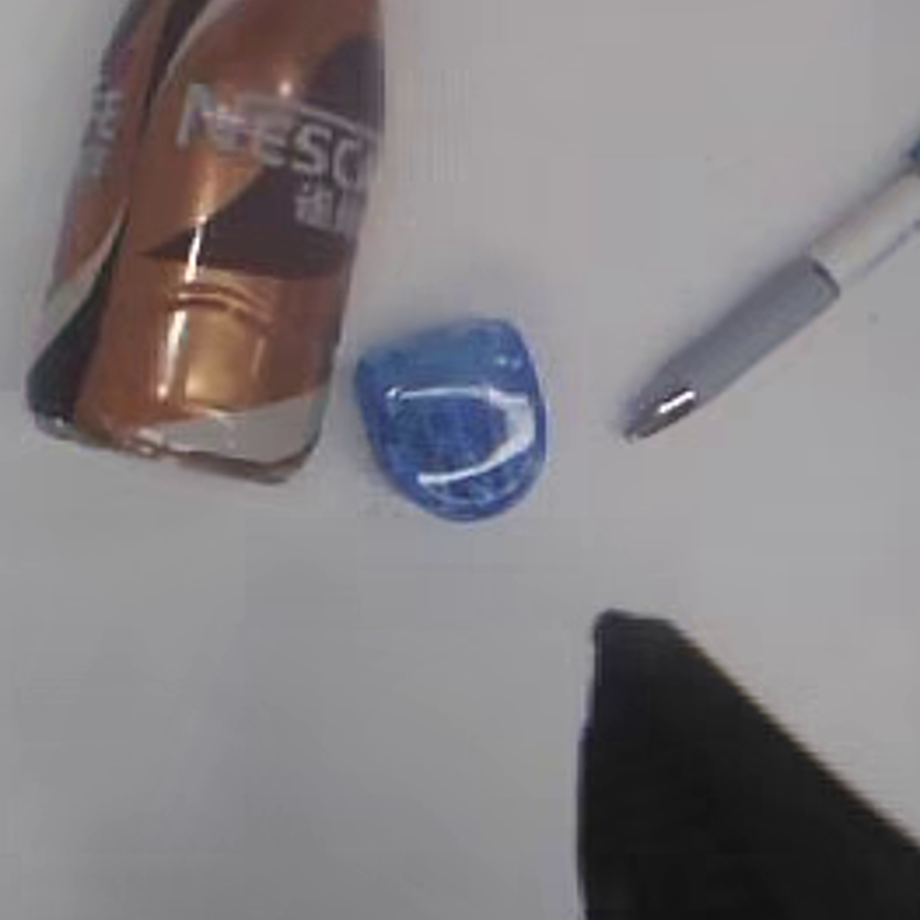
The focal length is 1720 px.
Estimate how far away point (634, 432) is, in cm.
37.5
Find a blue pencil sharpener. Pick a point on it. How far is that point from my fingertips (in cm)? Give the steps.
Where the fingertips would meet: pixel (280, 747), depth ≈ 12.0 cm
Blue pencil sharpener: pixel (456, 418), depth ≈ 35.6 cm
Ahead = object depth - fingertip depth = 35.6 - 12.0 = 23.6 cm
Right of the fingertips ≈ 4.1 cm
Down from the fingertips ≈ -0.6 cm
Total distance = √(ahead² + right² + down²) = √(23.6² + 4.1² + (-0.6)²) = 24.0 cm
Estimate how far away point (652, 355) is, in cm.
38.0
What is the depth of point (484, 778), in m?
0.377
